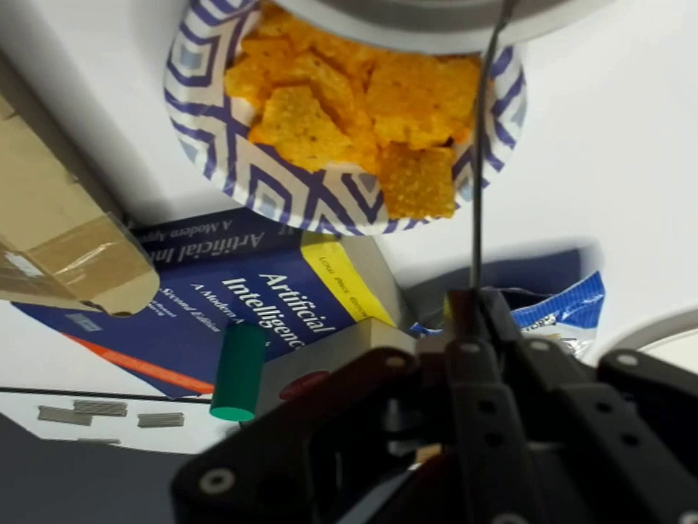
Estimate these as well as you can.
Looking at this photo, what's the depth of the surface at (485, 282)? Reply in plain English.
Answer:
Roughly 39 cm.
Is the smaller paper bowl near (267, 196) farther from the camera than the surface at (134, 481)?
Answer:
No
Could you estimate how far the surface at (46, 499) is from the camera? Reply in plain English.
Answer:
Somewhere near 148 cm.
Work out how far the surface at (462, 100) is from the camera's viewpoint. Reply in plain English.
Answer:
23 cm, roughly.
